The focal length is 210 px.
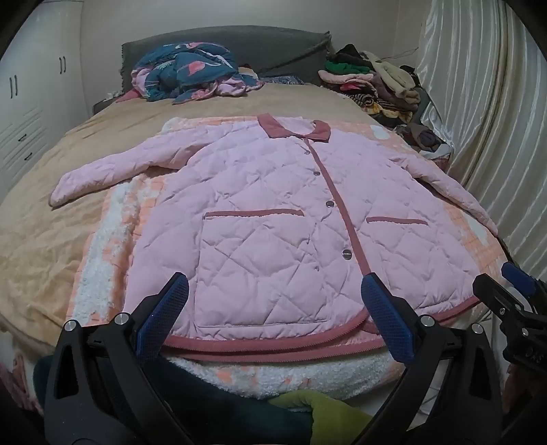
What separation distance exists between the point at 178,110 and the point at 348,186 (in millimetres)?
901

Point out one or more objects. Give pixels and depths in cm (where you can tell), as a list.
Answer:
- bed (51, 240)
- shiny curtain (485, 120)
- grey headboard (239, 45): 149.7 cm
- pink jacket (274, 219): 29.1 cm

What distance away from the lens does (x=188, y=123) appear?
26.72 inches

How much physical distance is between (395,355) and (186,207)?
30.7 cm

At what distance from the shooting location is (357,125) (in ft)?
2.71

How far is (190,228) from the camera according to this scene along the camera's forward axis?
0.27 meters

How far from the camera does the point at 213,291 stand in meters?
0.21

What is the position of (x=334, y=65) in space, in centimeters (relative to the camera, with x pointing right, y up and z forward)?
(57.6, 142.8, 153.3)

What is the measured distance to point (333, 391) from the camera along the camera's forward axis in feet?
0.60

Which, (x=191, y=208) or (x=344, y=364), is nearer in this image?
(x=344, y=364)

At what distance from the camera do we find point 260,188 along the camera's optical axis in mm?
351

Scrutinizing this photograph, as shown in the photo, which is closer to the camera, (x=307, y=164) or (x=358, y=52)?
(x=307, y=164)

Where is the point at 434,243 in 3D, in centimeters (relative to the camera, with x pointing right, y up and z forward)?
(28.0, -4.3, 28.6)

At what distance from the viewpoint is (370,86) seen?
56.42 inches

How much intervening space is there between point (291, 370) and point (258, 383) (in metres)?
0.04

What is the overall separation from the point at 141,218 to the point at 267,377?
0.31 meters

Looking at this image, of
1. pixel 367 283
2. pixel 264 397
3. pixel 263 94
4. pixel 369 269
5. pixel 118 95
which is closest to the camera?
pixel 367 283

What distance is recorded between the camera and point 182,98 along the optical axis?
3.231 ft
